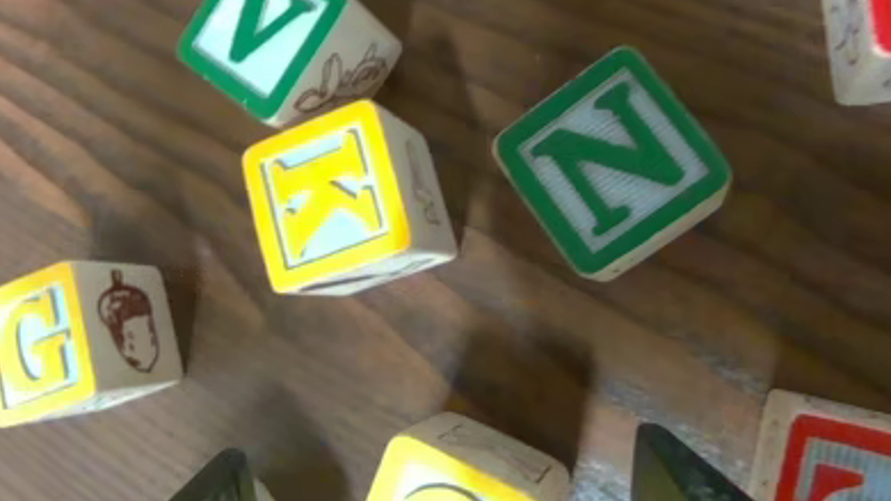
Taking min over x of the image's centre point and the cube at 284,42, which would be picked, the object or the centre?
The object
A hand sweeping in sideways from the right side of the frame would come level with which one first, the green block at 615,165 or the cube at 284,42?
The green block
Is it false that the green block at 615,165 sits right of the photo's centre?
No
